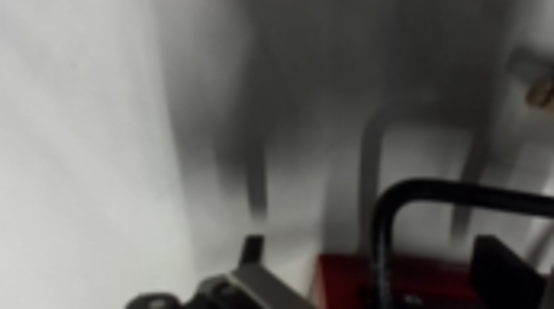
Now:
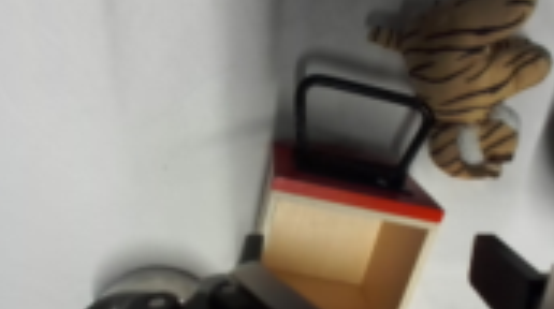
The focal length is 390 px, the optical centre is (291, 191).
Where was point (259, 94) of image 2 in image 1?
[294, 187]
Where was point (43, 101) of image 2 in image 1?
out of view
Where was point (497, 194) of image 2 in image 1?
out of view
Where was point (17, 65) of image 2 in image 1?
out of view
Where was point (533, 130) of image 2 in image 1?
out of view
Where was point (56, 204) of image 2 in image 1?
out of view
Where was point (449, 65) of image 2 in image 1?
out of view
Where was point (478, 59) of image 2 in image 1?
out of view
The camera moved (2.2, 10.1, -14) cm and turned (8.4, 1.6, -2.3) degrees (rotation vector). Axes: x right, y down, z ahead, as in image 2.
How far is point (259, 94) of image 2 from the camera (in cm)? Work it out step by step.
Same point in image 1: (294, 187)
Lens distortion: small
With the camera's turn undone = (294, 187) rotated by (-8.4, -1.6, 2.3) degrees = (282, 244)
Parallax in y = 244 − 94 = 150 px
Pixels from centre = 244 − 191 = 53 px
Depth = (focal length × move down − pixels from centre × move ahead) / parallax = (390 × 10.1 − 53 × (-14)) / 150 = (3939 − (-742)) / 150 = 4681 / 150 = 31.2 cm
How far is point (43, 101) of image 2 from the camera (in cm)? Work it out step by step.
Same point in image 1: out of view, so can't triangulate
Estimated depth ≈ 30.9 cm
